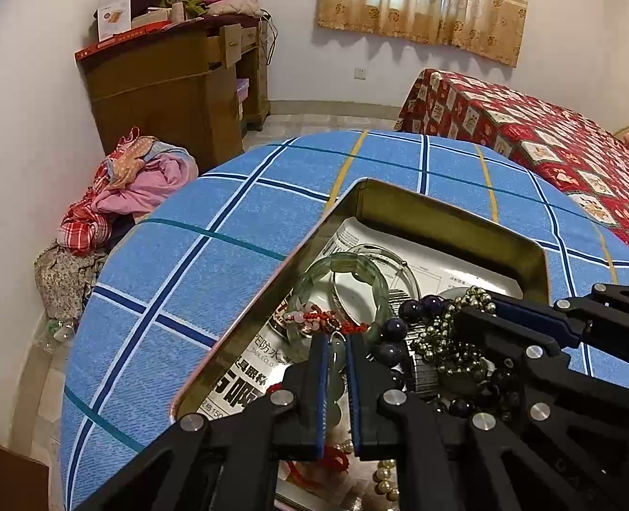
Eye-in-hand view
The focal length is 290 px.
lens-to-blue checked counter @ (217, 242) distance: 20.9 cm
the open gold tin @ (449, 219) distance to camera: 19.1 cm
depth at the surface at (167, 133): 98.5 cm
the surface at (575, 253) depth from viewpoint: 20.9 cm
